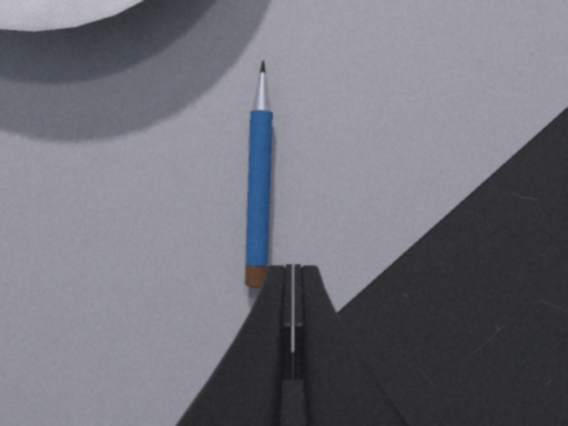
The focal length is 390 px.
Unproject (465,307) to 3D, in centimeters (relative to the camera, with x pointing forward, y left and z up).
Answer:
(17.7, -8.4, -4.4)

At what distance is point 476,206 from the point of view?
17.6 centimetres

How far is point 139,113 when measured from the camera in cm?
17.9

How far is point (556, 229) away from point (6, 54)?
26.7 cm

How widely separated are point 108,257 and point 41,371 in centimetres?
6.4

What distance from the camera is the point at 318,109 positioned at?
0.578ft

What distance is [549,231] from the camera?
17.5 centimetres

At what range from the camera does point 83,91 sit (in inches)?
7.09

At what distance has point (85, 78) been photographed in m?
0.180

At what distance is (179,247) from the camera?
18.1cm

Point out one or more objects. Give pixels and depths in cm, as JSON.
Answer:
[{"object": "pen", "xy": [259, 184], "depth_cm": 16.8}]

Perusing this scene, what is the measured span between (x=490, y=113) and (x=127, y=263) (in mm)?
181

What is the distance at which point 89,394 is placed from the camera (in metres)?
0.185

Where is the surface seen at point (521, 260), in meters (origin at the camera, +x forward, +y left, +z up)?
(0.176, -0.109, -0.022)

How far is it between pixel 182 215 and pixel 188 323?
0.051m
